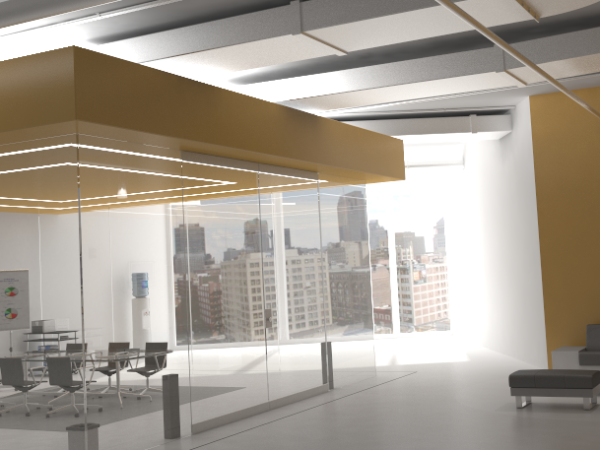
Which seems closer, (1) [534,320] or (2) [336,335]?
(2) [336,335]

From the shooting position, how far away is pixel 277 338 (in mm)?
11898

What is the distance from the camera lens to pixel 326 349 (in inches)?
517

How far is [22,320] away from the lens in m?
9.04

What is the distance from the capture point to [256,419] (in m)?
10.9

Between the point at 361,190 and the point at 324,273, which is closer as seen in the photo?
the point at 324,273

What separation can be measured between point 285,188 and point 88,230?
13.4ft

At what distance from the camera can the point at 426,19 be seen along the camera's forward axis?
26.8ft

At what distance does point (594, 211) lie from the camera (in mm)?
13740

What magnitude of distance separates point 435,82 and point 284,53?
2291mm

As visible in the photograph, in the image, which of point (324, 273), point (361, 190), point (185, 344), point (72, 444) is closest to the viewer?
point (72, 444)

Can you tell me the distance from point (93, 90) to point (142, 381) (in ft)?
10.3

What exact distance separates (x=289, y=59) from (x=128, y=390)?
3.91m

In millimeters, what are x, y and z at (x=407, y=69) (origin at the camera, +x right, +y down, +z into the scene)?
(1318, -1910, 10641)

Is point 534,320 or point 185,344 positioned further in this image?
point 534,320

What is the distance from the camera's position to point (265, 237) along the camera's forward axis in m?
11.8

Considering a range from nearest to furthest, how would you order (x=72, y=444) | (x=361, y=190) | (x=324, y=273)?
(x=72, y=444)
(x=324, y=273)
(x=361, y=190)

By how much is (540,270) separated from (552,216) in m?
0.91

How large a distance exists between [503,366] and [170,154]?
7.66 meters

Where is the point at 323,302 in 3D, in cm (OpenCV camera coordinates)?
(36, 117, 1315)

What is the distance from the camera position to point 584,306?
1378 centimetres

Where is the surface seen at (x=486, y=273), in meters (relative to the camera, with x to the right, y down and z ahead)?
(3.86, 1.00, 18.05)

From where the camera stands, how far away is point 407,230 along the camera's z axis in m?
22.2
